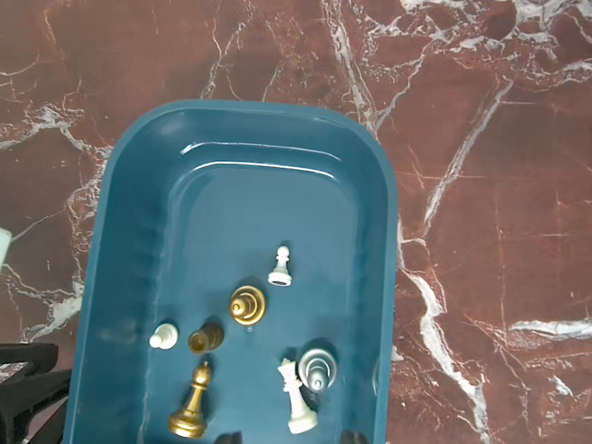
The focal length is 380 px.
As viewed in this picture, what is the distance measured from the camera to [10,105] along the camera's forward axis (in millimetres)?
302

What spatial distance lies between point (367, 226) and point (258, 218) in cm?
7.6

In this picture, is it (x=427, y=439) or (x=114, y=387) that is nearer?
(x=114, y=387)

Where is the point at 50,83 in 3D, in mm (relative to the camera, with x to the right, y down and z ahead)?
(-194, -102, 302)

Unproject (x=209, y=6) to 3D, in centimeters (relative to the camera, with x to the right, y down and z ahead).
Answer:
(-6.8, -15.6, 30.2)

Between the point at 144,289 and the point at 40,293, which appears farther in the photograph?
the point at 40,293

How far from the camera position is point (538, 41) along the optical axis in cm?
28.2

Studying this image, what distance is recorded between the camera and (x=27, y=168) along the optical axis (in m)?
0.293

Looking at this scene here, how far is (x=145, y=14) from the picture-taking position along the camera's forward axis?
0.305 metres

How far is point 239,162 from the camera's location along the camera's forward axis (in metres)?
0.275

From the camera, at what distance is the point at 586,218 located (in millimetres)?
263

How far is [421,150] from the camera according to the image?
0.276 metres

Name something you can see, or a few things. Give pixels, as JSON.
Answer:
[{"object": "storage box", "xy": [378, 264]}]

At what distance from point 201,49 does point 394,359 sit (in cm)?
25.5

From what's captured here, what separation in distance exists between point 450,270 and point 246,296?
5.50 inches

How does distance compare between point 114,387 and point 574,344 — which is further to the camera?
point 574,344

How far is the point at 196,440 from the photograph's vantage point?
0.831 ft

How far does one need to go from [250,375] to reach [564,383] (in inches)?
8.06
